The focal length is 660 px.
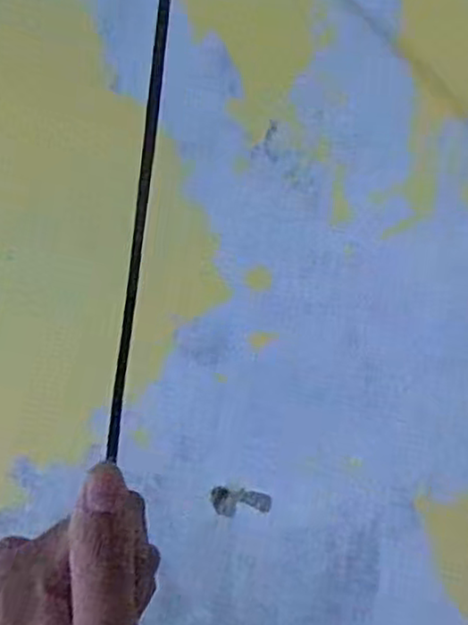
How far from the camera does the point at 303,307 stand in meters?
0.427

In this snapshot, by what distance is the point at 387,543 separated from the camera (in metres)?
0.490

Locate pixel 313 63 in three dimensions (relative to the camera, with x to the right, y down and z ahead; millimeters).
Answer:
(46, -144, 370)

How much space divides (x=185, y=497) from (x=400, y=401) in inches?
6.40

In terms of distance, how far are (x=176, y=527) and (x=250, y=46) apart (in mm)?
328

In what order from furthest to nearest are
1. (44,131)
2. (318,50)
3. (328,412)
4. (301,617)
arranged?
(44,131) > (301,617) > (328,412) > (318,50)

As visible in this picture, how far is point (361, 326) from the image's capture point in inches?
16.94

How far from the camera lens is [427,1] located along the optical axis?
35.8 centimetres

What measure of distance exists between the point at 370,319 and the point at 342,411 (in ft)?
0.223

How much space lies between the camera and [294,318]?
0.431 metres

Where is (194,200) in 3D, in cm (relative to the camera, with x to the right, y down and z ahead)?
(-2.4, -6.7, 39.1)

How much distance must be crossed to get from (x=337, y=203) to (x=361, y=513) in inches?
8.68

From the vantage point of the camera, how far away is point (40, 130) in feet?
1.885

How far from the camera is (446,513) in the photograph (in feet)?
1.568

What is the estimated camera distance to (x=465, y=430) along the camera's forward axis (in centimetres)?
45.4

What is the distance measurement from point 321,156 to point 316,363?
137mm

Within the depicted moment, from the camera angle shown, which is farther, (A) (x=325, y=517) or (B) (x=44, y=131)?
(B) (x=44, y=131)

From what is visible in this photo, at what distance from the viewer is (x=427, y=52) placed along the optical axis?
370 mm

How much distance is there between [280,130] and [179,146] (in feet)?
0.200

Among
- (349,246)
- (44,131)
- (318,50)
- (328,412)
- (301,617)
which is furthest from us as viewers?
(44,131)

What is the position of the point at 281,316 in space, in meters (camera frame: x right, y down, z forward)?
(0.031, 0.001, 0.430)

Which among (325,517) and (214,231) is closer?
(214,231)

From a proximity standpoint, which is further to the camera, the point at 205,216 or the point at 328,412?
the point at 328,412
